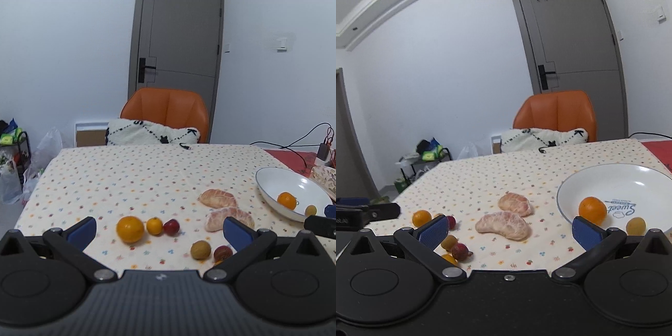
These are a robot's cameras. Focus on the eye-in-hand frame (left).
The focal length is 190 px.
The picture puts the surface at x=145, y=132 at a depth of 36.9in.
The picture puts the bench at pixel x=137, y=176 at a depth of 16.7in.
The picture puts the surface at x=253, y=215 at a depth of 13.1in.
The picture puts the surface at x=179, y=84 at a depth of 67.7in.
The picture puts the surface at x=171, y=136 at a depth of 38.0in.
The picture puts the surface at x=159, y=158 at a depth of 20.6in.
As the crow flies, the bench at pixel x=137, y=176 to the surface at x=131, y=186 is 1.7in.
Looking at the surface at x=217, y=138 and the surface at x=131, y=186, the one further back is the surface at x=217, y=138.
